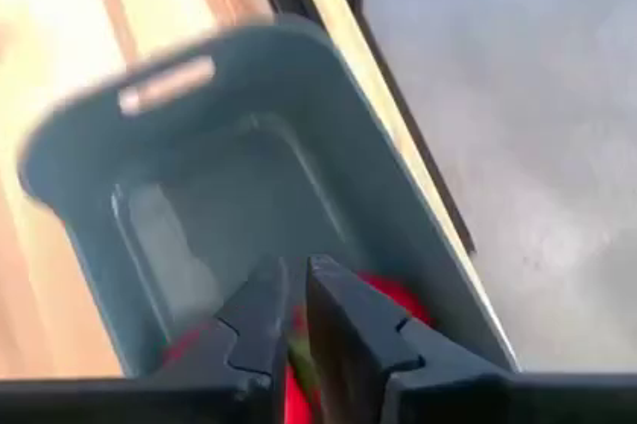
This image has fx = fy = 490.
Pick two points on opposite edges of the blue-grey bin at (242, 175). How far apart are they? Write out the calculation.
True span ≈ 14.1 cm
Edges: (108, 331), (404, 169)
Span in the image = √((404 − 108)² + (331 − 169)²) = 337 px
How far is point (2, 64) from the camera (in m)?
0.293
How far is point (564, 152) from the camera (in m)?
1.237
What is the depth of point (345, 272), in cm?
9.4
